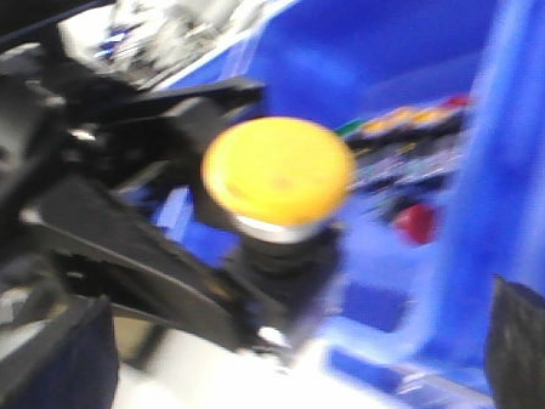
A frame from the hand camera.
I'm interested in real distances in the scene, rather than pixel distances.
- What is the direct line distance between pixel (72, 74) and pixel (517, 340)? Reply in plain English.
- 0.188 meters
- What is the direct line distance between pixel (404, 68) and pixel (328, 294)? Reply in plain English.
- 0.524 meters
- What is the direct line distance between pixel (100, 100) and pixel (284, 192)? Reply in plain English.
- 0.107 meters
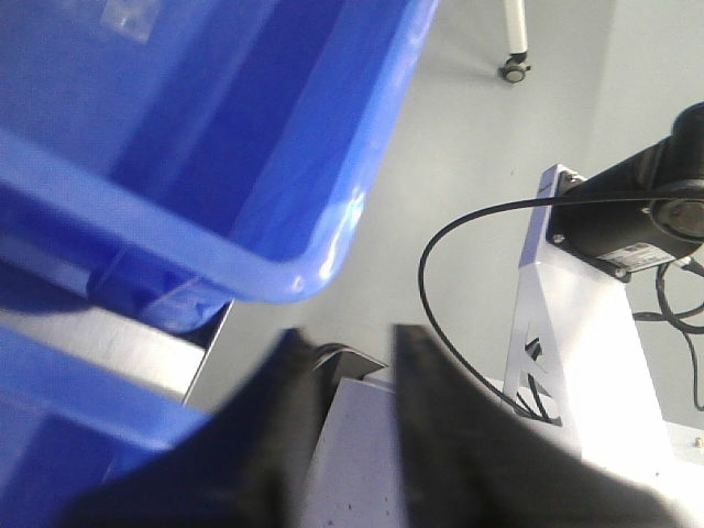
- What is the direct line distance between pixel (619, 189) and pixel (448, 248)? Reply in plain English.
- 0.903 meters
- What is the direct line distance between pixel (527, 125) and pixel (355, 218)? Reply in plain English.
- 1.421 meters
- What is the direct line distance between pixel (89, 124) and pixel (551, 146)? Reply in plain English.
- 1.406 meters
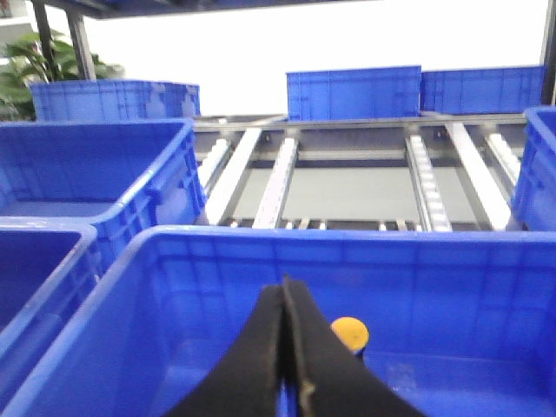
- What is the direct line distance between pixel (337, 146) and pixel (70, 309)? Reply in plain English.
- 0.797 meters
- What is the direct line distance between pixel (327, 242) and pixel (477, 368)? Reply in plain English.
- 0.219 meters
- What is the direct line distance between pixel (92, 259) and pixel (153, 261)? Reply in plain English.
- 0.064 meters
